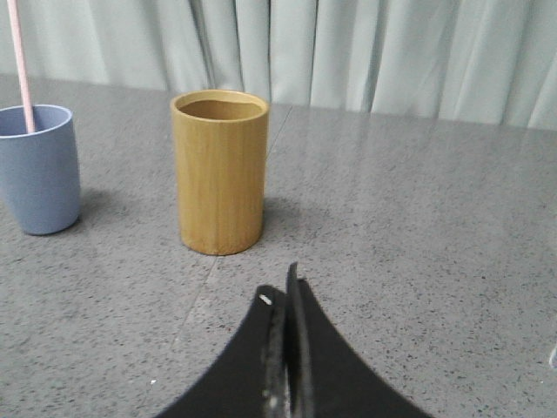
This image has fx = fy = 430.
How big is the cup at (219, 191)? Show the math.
Actual size ≈ 15.1 cm
Edges: (219, 90), (219, 254)
Size in the image = 254 - 90 = 164 px
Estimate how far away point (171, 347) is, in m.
0.303
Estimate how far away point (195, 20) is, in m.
0.722
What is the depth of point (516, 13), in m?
0.638
